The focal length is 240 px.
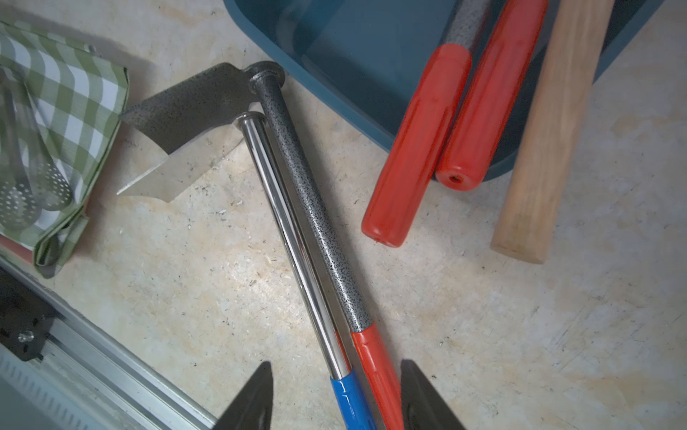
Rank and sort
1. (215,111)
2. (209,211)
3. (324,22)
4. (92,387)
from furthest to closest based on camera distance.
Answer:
(92,387) → (209,211) → (324,22) → (215,111)

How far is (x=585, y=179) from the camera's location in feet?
0.650

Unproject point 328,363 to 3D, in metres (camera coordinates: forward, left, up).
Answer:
(0.217, 0.010, -0.113)

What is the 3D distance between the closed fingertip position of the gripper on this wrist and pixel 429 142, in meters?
0.109

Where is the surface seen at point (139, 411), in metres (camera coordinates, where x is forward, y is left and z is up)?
(0.283, 0.235, -0.201)

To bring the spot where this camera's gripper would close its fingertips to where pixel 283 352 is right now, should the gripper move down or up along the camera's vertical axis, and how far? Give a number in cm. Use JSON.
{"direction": "down", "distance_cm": 6.8}

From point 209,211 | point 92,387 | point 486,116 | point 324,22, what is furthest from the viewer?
point 92,387

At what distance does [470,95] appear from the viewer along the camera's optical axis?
0.433 ft

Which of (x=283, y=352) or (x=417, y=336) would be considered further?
(x=283, y=352)

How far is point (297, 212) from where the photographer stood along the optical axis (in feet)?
0.735

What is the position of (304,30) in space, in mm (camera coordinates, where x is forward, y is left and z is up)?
(220, 32, 168)

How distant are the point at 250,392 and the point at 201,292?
22.4 centimetres

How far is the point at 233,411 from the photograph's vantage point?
0.224ft

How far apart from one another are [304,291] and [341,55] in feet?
0.669

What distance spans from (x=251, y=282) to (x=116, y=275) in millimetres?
171

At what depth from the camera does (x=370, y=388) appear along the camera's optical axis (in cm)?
23.0

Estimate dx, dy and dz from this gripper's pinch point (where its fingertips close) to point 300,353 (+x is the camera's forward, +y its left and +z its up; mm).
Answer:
(150, 39, -68)

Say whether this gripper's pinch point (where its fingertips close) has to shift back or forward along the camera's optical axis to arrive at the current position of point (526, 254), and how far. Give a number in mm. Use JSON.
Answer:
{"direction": "forward", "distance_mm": 23}

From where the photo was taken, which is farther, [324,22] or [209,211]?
[209,211]

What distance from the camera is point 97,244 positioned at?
0.283m

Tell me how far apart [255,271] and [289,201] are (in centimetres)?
8.4

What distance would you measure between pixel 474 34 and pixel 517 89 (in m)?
0.037

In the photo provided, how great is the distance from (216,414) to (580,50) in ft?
1.319

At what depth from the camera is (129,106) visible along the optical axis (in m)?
0.266

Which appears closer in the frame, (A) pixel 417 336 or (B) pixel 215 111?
(B) pixel 215 111

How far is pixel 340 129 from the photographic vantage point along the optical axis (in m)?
0.229

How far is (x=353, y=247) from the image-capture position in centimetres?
23.1
